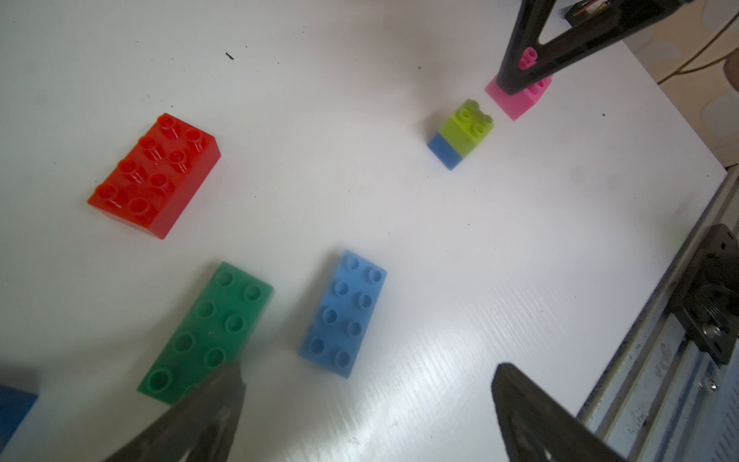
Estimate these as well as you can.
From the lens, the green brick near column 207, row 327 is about 5 in away.
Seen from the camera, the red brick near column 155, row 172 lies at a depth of 6 in.
